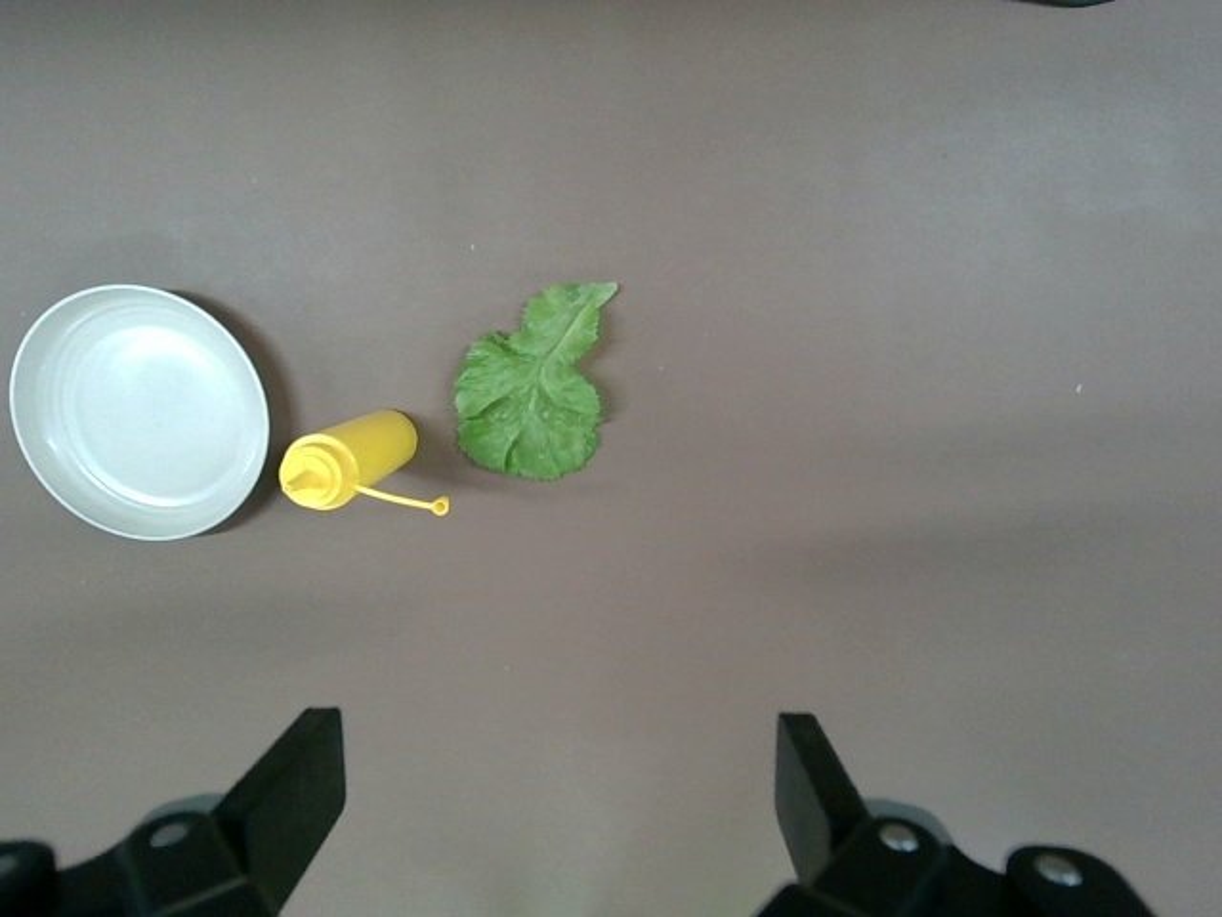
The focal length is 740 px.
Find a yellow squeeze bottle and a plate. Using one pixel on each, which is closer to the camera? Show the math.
Yellow squeeze bottle: at (337, 463), depth ~ 44.5 cm
Plate: at (138, 405), depth ~ 57.9 cm
Depths: 44.5 < 57.9
Closer: yellow squeeze bottle
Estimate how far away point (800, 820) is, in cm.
12.8
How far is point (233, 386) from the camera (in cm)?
57.1
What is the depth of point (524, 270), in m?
0.56
